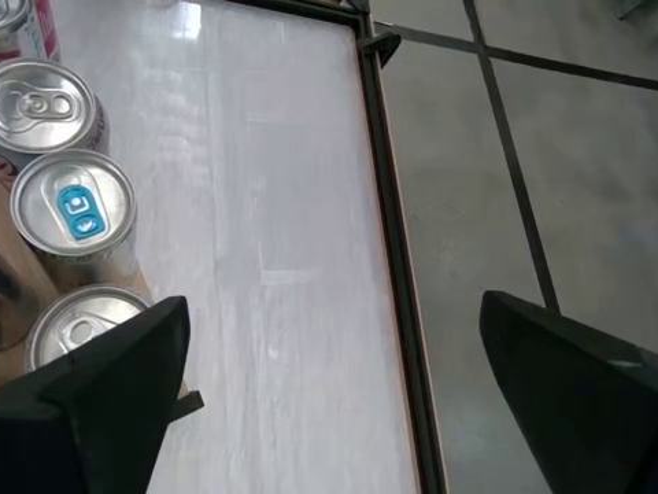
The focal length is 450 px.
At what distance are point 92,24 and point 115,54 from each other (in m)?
0.049

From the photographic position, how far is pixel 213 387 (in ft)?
1.469

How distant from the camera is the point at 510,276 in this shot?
1.825 metres

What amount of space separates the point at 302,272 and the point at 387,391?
0.558 feet

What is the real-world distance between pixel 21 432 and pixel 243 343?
0.441 meters

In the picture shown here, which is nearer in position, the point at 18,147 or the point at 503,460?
the point at 18,147

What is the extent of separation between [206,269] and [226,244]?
38mm

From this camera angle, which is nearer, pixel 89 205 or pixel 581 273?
pixel 89 205

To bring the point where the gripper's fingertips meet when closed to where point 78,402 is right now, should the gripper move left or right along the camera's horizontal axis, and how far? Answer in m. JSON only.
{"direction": "left", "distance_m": 0.034}

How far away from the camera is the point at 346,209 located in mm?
581

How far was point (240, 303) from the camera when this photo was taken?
0.486m

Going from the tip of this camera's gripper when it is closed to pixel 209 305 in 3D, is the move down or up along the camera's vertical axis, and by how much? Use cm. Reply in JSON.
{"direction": "down", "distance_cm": 4.5}

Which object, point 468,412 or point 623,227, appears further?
point 623,227

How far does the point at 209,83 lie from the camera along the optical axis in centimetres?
55.8

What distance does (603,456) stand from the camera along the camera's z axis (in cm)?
7.5

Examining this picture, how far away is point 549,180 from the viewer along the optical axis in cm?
211.0

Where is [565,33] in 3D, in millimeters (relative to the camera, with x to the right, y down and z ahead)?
(1305, -1184, 2570)

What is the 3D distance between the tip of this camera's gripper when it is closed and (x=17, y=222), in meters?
0.149

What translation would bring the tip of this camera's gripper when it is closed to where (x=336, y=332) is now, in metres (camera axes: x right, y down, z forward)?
(0.007, 0.082, 0.412)

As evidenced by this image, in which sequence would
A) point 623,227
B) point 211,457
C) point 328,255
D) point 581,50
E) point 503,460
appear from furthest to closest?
point 581,50
point 623,227
point 503,460
point 328,255
point 211,457

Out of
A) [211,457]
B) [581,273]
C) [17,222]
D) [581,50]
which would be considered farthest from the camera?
[581,50]

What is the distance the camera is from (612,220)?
86.17 inches

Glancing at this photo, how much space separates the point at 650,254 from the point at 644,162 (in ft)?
1.788

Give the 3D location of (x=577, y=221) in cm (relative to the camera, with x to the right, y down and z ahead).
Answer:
(110.8, -11.4, 208.9)

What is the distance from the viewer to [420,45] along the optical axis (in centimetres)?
206.5

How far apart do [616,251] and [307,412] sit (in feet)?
6.932

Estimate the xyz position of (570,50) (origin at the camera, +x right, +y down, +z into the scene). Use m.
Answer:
(1.316, -1.077, 2.536)
